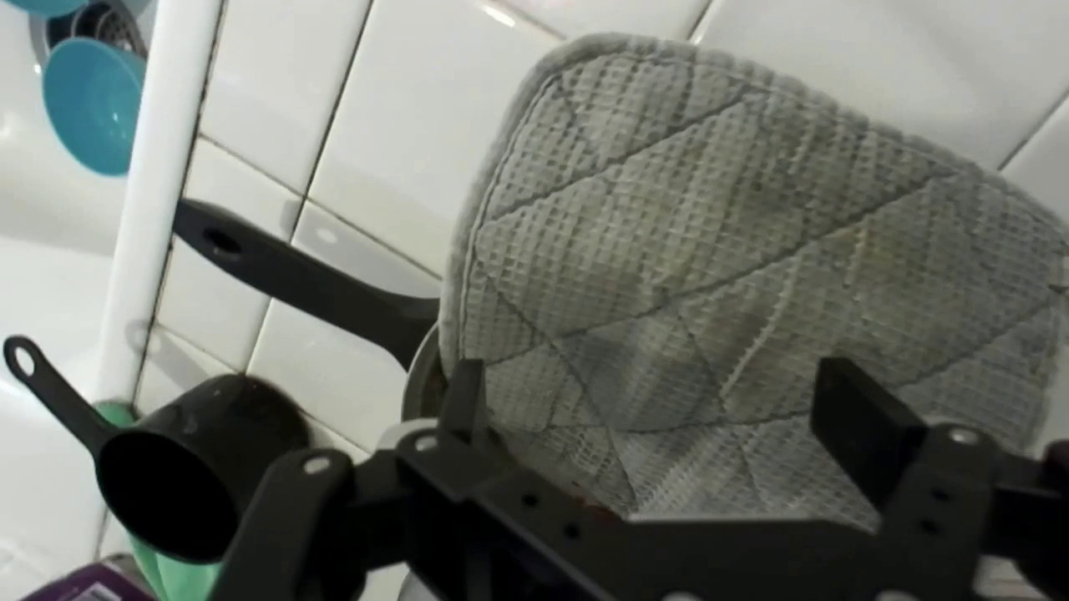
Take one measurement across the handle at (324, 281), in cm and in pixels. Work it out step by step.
Physical span ~ 10.4 cm
Edges: (178, 204), (424, 335)
Span in pixels = sqrt((424 - 178)**2 + (335 - 204)**2) = 279 px
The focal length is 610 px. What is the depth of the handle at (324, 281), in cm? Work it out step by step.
Depth = focal length * physical span / span in pixels = 610 * 10.4 / 279 = 22.7 cm
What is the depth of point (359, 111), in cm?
24.9
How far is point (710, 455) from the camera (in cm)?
19.8
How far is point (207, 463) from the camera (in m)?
0.267
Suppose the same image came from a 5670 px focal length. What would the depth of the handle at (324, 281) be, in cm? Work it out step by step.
Depth = focal length * physical span / span in pixels = 5670 * 10.4 / 279 = 211.4 cm
